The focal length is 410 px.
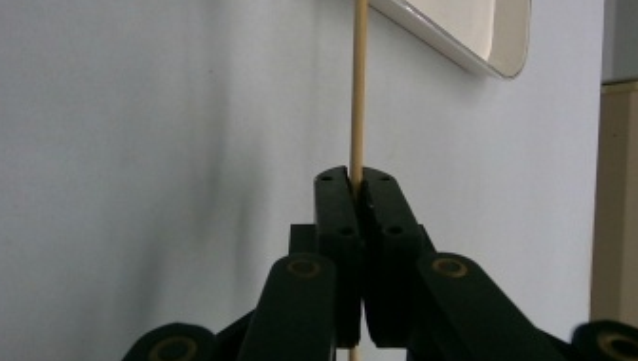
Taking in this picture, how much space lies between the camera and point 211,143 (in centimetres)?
11.3

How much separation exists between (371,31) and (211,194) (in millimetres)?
92

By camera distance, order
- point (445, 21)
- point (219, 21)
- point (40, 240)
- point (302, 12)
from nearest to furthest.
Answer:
point (40, 240)
point (219, 21)
point (302, 12)
point (445, 21)

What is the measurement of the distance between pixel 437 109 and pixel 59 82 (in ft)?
0.507

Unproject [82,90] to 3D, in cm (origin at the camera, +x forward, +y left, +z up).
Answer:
(9.0, 5.2, 2.0)

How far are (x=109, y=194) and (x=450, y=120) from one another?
0.160 metres

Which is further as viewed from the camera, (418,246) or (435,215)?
(435,215)

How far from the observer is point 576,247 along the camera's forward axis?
0.349 metres

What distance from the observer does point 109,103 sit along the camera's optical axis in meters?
0.094

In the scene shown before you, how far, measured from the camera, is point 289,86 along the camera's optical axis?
0.432ft

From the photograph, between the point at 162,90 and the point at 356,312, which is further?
the point at 162,90

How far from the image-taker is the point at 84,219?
9.1 cm

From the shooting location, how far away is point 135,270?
99 mm

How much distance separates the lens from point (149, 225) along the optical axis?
3.97 inches

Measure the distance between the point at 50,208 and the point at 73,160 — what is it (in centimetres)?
1.1

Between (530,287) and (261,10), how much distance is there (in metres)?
0.257

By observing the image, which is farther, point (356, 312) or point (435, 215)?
point (435, 215)

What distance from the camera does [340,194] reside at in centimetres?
8.8

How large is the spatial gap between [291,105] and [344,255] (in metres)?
0.071

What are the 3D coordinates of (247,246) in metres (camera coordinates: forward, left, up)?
(0.121, 0.021, -0.019)

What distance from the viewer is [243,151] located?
0.393 feet

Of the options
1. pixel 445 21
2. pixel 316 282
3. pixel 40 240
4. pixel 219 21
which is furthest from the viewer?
pixel 445 21

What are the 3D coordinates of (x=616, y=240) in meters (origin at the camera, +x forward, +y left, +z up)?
(1.097, -0.790, -0.159)
